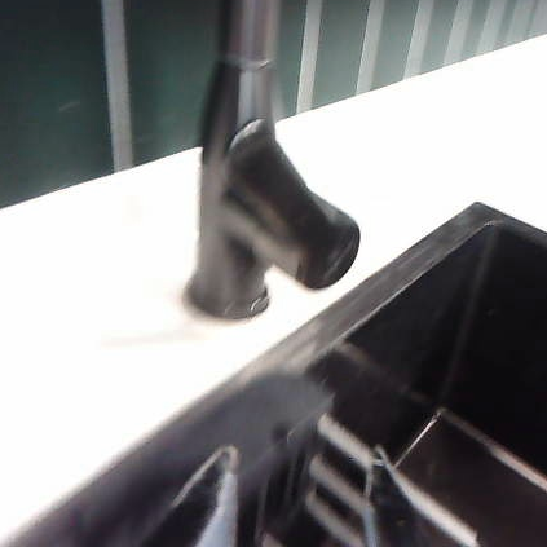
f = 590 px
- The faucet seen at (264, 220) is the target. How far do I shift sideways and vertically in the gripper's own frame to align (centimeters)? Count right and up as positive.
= [-3, -3]
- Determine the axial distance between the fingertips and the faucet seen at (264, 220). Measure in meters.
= 0.14
